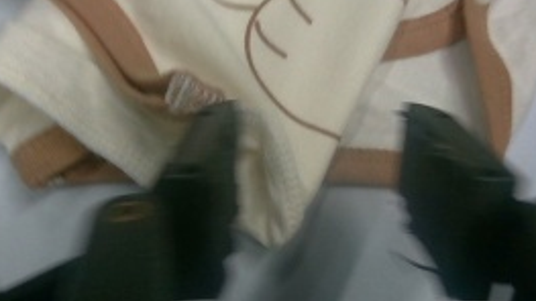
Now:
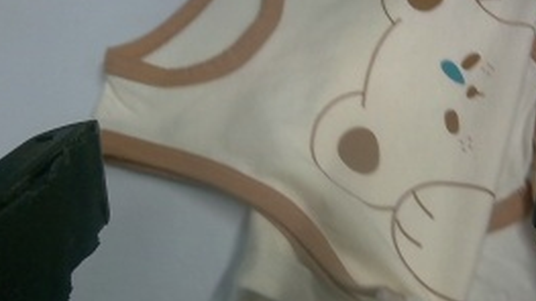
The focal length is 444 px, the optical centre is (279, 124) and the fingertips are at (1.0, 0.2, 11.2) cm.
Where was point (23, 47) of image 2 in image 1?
out of view
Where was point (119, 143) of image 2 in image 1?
out of view
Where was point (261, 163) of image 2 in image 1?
out of view
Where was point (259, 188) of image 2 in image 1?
out of view
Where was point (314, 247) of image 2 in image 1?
[108, 32]
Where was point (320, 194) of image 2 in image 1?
out of view
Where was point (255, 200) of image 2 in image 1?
out of view
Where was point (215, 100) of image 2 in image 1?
out of view
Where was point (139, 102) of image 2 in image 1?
out of view
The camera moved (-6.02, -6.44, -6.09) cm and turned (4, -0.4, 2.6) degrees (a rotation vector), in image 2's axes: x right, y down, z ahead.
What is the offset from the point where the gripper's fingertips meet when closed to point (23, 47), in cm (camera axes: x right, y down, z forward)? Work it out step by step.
Match in image 1: out of view, so can't triangulate
Estimated depth ~ 22.9 cm
Right of the camera = (x - centre x) * depth / focal length = (23 - 279) * 22.9 / 444 = -13.2 cm
Down from the camera = (y - centre y) * depth / focal length = (47 - 124) * 22.9 / 444 = -4.0 cm
From the fingertips = (right, down, depth) - fingertips = (-13.2, -4.0, 22.9) - (1.0, 0.2, 11.2) = (-14.2, -4.2, 11.7) cm
Would closing now pinch that exact spot? no
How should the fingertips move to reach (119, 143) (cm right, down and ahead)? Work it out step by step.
Match in image 1: out of view, so can't triangulate
Estimated depth ~ 20.2 cm
Right of the camera = (x - centre x) * depth / focal length = (119 - 279) * 20.2 / 444 = -7.3 cm
Down from the camera = (y - centre y) * depth / focal length = (143 - 124) * 20.2 / 444 = 0.9 cm
From the fingertips = (right, down, depth) - fingertips = (-7.3, 0.9, 20.2) - (1.0, 0.2, 11.2) = (-8.3, 0.7, 9.0) cm
Would closing now pinch that exact spot? no
